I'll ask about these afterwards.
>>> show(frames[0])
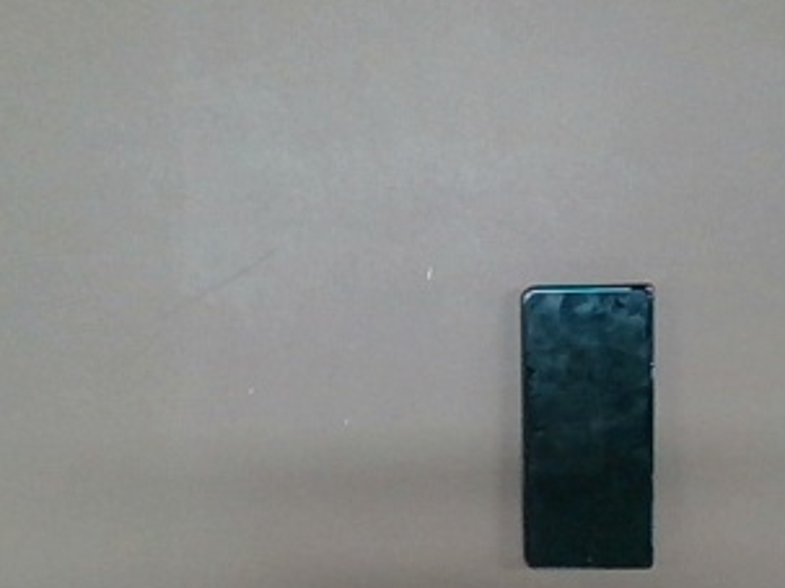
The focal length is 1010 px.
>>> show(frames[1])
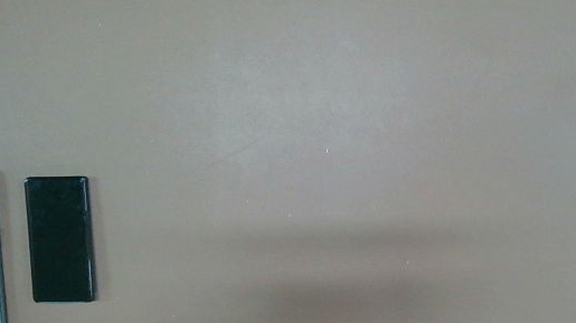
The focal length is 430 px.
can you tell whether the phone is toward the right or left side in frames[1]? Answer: Left
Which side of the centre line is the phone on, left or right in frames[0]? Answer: Right
